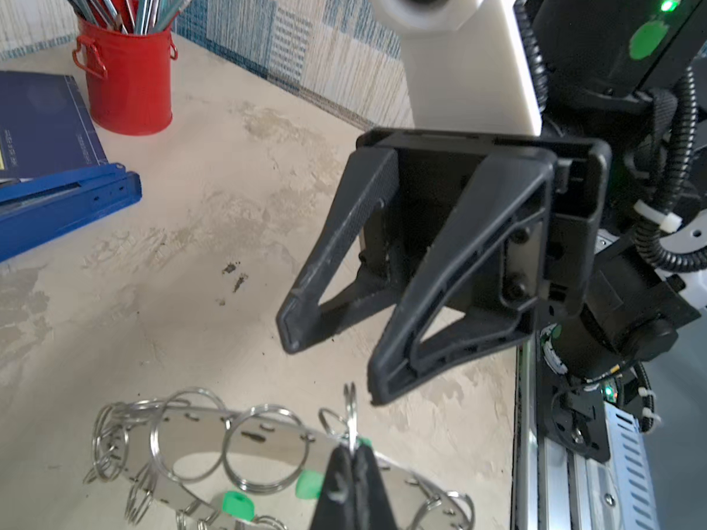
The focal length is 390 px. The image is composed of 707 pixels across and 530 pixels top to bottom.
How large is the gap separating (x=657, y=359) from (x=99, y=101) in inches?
28.98

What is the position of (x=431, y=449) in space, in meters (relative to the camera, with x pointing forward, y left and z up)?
(0.346, -0.066, -0.145)

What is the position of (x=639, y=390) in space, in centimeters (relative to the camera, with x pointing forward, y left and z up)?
(45.4, -32.1, -13.0)

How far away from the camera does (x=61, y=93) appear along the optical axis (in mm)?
456

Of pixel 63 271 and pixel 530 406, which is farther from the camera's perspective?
pixel 530 406

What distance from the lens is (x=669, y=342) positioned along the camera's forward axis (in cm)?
33.8

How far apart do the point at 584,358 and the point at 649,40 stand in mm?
322

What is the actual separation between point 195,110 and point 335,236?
1.636ft

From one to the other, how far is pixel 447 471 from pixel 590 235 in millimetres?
259

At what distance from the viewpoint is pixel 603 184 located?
133 mm

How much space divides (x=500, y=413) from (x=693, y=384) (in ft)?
0.992

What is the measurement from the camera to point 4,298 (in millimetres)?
309

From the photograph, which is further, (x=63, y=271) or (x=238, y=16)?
(x=238, y=16)

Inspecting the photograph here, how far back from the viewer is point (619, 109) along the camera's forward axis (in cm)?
17.8

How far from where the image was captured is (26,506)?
0.243m

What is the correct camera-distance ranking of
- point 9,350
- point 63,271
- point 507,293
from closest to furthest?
point 507,293
point 9,350
point 63,271

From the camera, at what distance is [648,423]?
1.440ft

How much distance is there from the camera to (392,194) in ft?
0.523

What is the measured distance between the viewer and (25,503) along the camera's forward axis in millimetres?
243

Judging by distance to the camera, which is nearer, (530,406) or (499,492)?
(499,492)

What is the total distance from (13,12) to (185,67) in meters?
0.212

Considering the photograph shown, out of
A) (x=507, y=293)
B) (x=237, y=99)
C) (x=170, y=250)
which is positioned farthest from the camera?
(x=237, y=99)

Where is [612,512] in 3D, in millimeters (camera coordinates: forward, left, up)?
(362, -227, -201)
